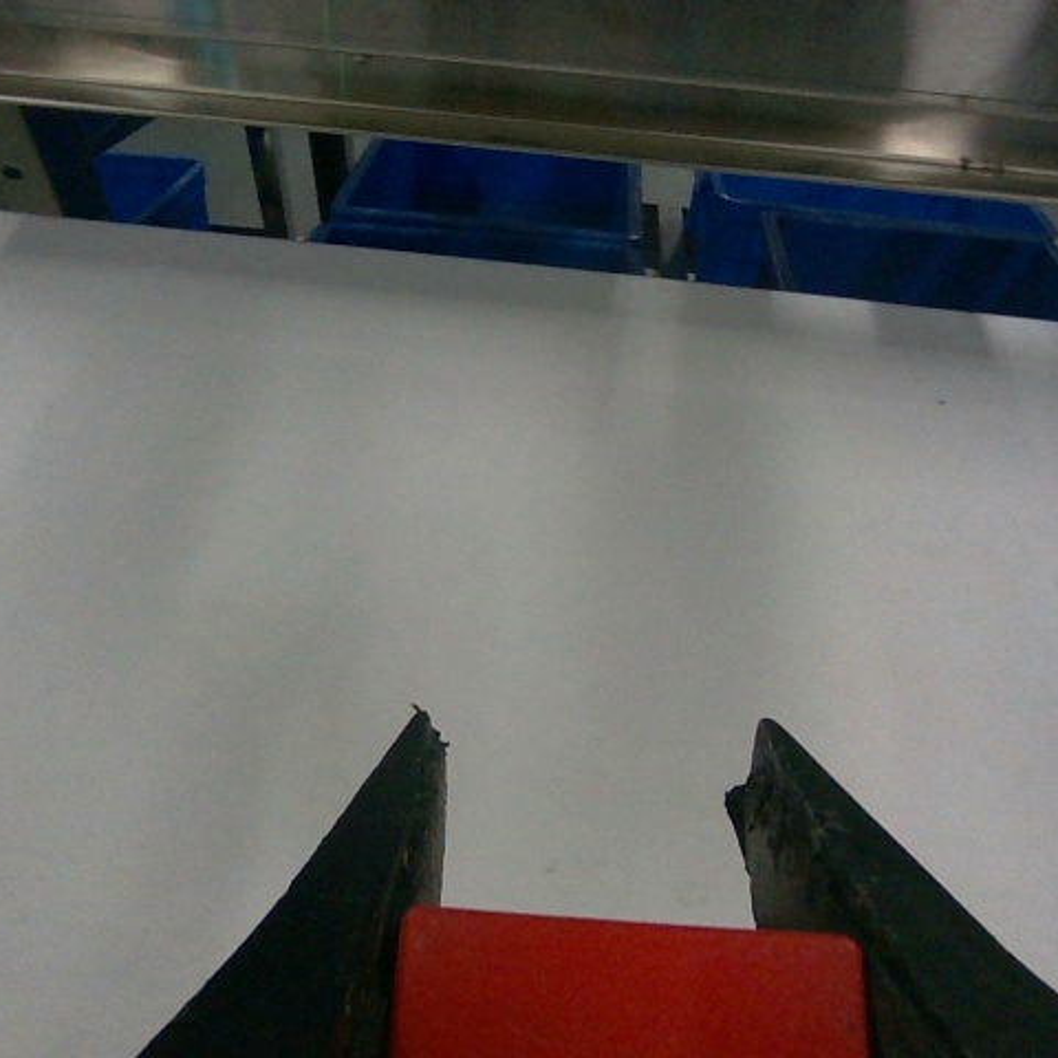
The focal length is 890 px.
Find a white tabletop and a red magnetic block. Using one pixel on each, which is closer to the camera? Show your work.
White tabletop: pixel (450, 486), depth ≈ 35.9 cm
Red magnetic block: pixel (627, 988), depth ≈ 6.4 cm
Compare the depths: 6.4 < 35.9
Closer to the camera: red magnetic block
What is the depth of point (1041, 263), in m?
1.041
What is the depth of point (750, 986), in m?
0.064
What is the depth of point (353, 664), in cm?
30.7
